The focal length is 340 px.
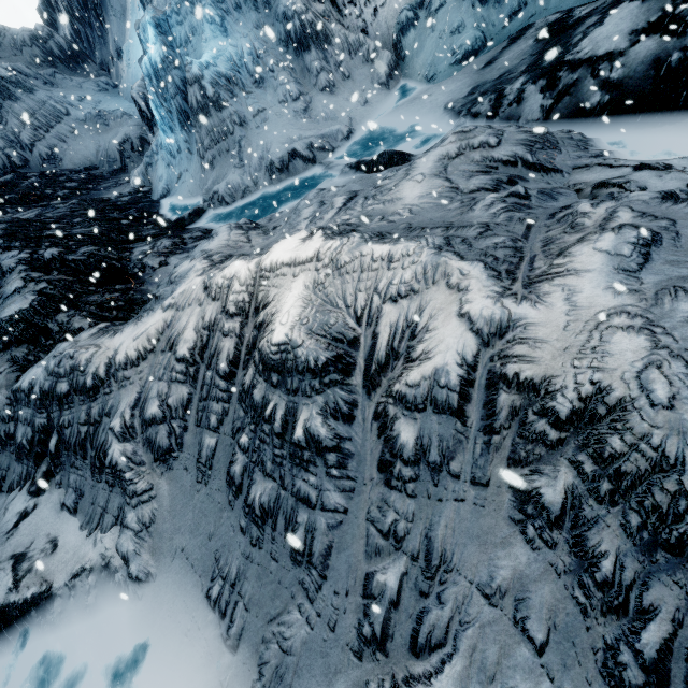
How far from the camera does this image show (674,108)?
5.18 meters

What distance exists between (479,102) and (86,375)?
9268 mm

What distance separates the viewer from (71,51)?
24422mm

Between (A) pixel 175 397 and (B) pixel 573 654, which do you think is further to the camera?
(A) pixel 175 397

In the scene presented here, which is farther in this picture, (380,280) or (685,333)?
(380,280)

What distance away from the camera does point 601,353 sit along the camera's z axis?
6.84ft

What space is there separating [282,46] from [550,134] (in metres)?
9.17

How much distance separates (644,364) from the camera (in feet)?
6.30

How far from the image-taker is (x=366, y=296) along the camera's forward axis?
3.48 m

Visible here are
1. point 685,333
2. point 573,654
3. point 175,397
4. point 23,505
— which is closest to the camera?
point 573,654

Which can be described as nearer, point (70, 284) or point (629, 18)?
point (629, 18)

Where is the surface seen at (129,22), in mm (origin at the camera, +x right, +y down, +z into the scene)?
(-13336, -20020, 21391)

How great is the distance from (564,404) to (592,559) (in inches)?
33.1

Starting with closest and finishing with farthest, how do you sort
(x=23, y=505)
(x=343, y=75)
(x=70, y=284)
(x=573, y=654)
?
(x=573, y=654) < (x=23, y=505) < (x=70, y=284) < (x=343, y=75)

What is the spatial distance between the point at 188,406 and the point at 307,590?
104 inches

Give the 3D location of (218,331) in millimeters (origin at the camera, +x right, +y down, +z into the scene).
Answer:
(-1611, -159, 4426)

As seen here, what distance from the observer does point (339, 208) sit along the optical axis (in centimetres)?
626

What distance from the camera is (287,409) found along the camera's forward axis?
133 inches

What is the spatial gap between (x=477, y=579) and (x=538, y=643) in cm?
41

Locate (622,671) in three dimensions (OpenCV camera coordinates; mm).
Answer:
(1399, 1641, 1725)

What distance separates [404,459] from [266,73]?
12433 mm

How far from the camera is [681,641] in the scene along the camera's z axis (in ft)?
5.34

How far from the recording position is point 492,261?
320 cm
